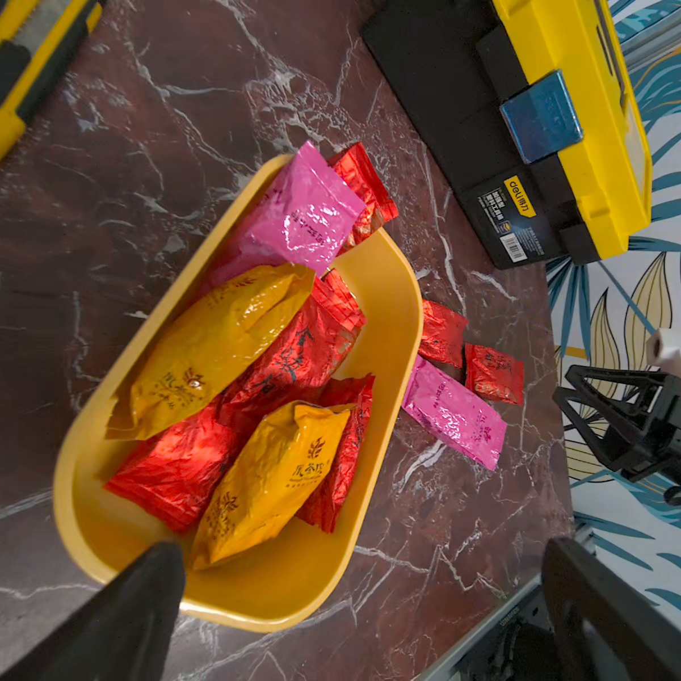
- Right or left — which way should the gripper go to line up with the shallow yellow plastic storage box at (290, 590)?
- Left.
- Would the gripper's fingertips be past the shallow yellow plastic storage box at (290, 590) after a 40mm push forward?
- No.
